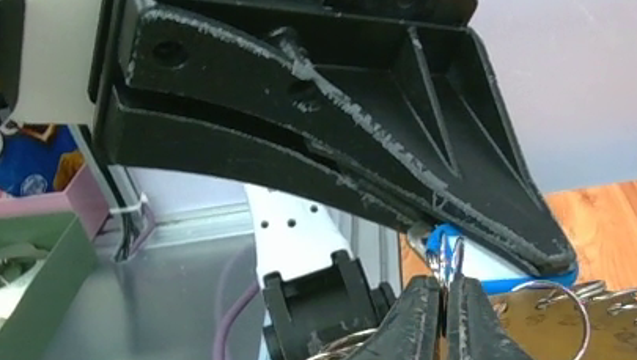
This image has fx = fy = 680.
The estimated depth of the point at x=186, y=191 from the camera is 31.4 in.
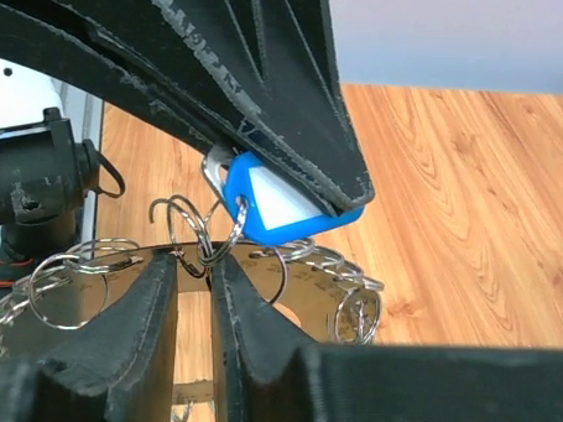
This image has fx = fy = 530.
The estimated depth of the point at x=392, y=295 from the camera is 20.6 in.
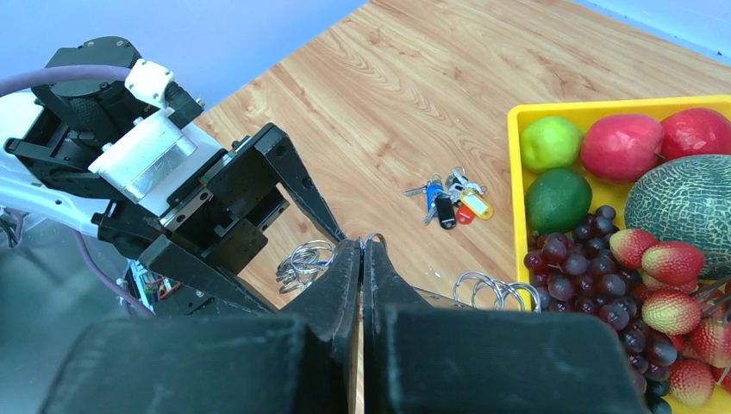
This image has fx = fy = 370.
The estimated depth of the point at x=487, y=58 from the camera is 23.8 in.
